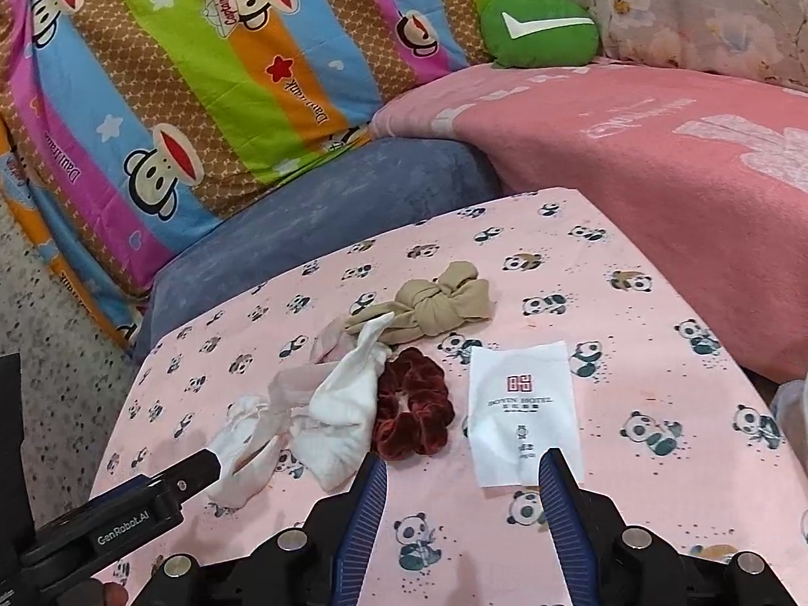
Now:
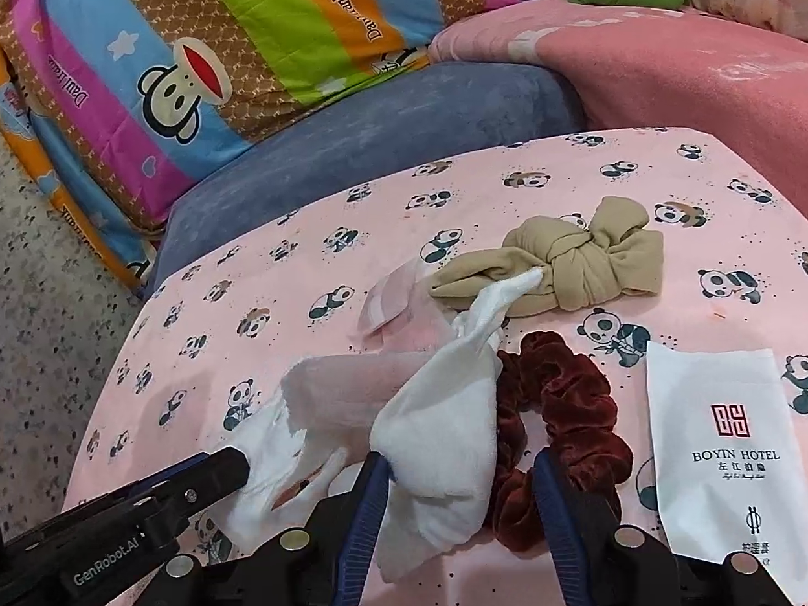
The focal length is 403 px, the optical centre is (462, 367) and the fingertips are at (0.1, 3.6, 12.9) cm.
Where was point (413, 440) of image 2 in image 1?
[332, 404]
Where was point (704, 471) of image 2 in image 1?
[493, 410]
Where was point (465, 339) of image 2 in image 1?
[355, 350]
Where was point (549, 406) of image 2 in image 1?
[406, 384]
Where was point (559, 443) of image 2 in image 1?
[408, 400]
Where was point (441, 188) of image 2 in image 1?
[365, 262]
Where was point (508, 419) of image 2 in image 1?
[387, 395]
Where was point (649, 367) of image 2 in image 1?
[472, 361]
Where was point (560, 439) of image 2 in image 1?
[408, 398]
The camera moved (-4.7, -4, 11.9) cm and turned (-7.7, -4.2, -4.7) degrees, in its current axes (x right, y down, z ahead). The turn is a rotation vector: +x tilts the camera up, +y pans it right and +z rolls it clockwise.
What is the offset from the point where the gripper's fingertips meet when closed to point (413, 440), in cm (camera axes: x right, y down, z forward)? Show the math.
Match in image 1: (332, 404)
Lens distortion: small
With the camera's turn undone = (332, 404) rotated by (7.7, 4.2, 4.7) degrees = (364, 340)
Disparity in y = 340 − 440 = -100 px
Pixels from centre = 340 − 367 = -27 px
Depth = (focal length × move down − pixels from centre × move ahead) / disparity = (403 × (-4) − (-27) × 11.9) / (-100) = (-1612 − (-321.3)) / (-100) = -1290.7 / (-100) = 12.9 cm
Right of the camera = (x − centre x) × depth / focal length = (413 − 462) × 12.9 / 403 = -1.6 cm
Down from the camera = (y − centre y) × depth / focal length = (440 − 367) × 12.9 / 403 = 2.3 cm
Offset = (right, down, depth) − fingertips = (-1.6, 2.3, 12.9) − (0.1, 3.6, 12.9) = (-1.7, -1.3, 0.0) cm
Between the fingers? maybe
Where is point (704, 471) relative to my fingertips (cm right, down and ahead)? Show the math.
Match in image 1: (493, 410)
Lens distortion: too large to triangulate
Estimated depth ≈ 11.6 cm
Right of the camera ≈ 8.2 cm
Down from the camera ≈ 3.5 cm
Offset = (right, down, depth) − fingertips = (8.2, 3.5, 11.6) − (0.1, 3.6, 12.9) = (8.1, -0.1, -1.3) cm
Between the fingers? no
